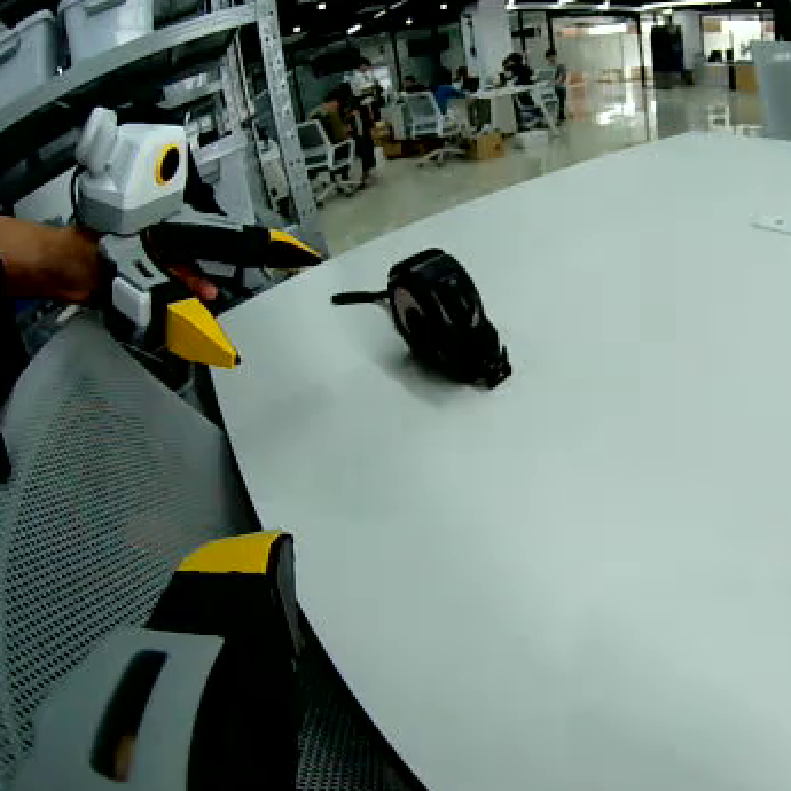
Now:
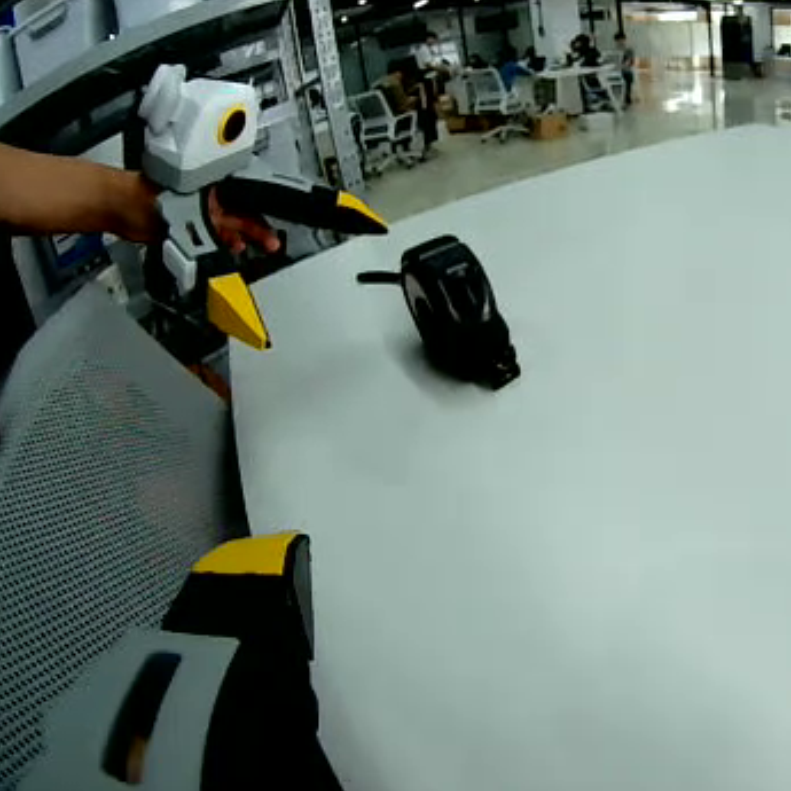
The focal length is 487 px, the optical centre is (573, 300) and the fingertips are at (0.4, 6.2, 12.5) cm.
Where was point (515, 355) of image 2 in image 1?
[506, 356]
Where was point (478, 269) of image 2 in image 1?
[465, 278]
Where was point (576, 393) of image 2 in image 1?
[566, 387]
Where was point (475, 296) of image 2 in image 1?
[467, 302]
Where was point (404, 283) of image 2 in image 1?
[392, 296]
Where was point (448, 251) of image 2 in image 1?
[436, 262]
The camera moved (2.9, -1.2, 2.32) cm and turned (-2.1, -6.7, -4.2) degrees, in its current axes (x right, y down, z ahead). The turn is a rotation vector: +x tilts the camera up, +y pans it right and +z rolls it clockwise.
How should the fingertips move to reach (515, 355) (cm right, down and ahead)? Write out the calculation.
Match in image 1: (506, 356)
Lens distortion: small
Corrected for the turn = (506, 356) rotated by (2.1, 6.7, 4.2) degrees = (560, 335)
Shift in x = 560 - 515 = 45 px
Pixels from centre = 560 - 573 = -13 px
Depth = (focal length × move right - pixels from centre × move ahead) / shift = (487 × 2.9 - (-13) × 2.32) / 45 = (1412.3 - (-30.16)) / 45 = 1442.46 / 45 = 32.1 cm
Right of the camera = (x - centre x) × depth / focal length = (515 - 573) × 32.1 / 487 = -3.8 cm
Down from the camera = (y - centre y) × depth / focal length = (355 - 300) × 32.1 / 487 = 3.6 cm
Offset = (right, down, depth) - fingertips = (-3.8, 3.6, 32.1) - (0.4, 6.2, 12.5) = (-4.2, -2.6, 19.6) cm
Would closing now pinch that exact spot? no
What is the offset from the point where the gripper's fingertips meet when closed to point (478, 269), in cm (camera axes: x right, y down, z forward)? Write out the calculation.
Match in image 1: (465, 278)
Lens distortion: small
Corrected for the turn = (465, 278) rotated by (2.1, 6.7, 4.2) degrees = (526, 255)
Shift in x = 526 - 478 = 48 px
Pixels from centre = 526 - 573 = -47 px
Depth = (focal length × move right - pixels from centre × move ahead) / shift = (487 × 2.9 - (-47) × 2.32) / 48 = (1412.3 - (-109.04)) / 48 = 1521.34 / 48 = 31.7 cm
Right of the camera = (x - centre x) × depth / focal length = (478 - 573) × 31.7 / 487 = -6.2 cm
Down from the camera = (y - centre y) × depth / focal length = (269 - 300) × 31.7 / 487 = -2.0 cm
Offset = (right, down, depth) - fingertips = (-6.2, -2.0, 31.7) - (0.4, 6.2, 12.5) = (-6.6, -8.2, 19.2) cm
Would closing now pinch that exact spot? no
